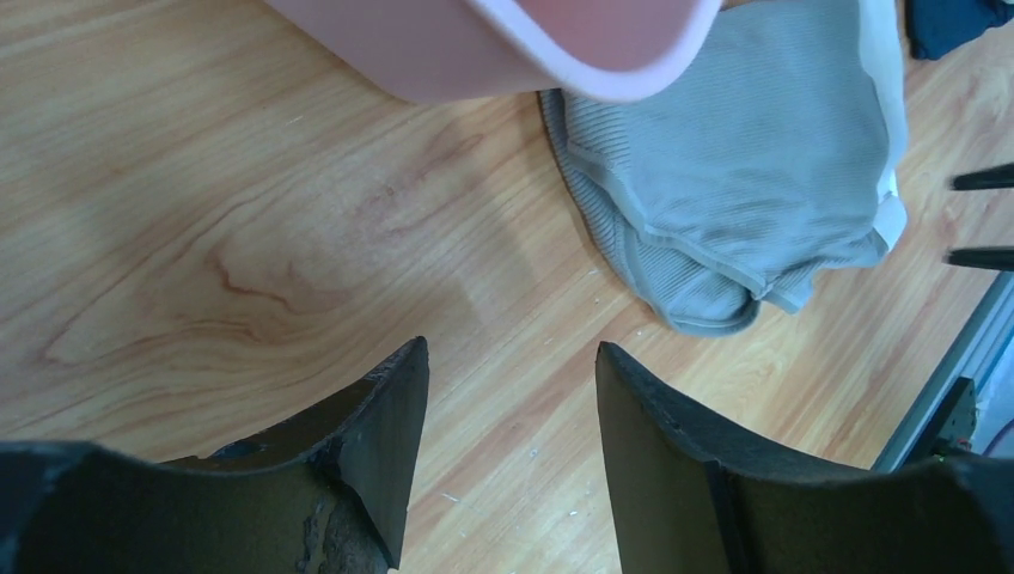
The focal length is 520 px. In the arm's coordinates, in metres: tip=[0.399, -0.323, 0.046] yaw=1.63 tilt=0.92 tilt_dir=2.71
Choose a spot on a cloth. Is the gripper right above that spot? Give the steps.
Cloth: pixel (727, 172)
Spot straight below the gripper: (460, 333)
Error right in the picture: about 0.124 m
Error up in the picture: about 0.062 m
Picture right, in the arm's axes = (cos(yaw), sin(yaw)) = (cos(1.63), sin(1.63)) = (-0.059, 0.998)
Picture up, in the arm's axes = (-sin(yaw), cos(yaw)) = (-0.998, -0.059)
Move = error right * picture right + error up * picture up = 0.124 * (-0.059, 0.998) + 0.062 * (-0.998, -0.059) = (-0.069, 0.120) m
Target = tip + move = (0.399, -0.323) + (-0.069, 0.120) = (0.330, -0.203) m
Distance to move = sqrt((-0.069)^2 + 0.120^2) = 0.138 m
Lined up (within 0.02 m)? 0.138 >= 0.02, so no
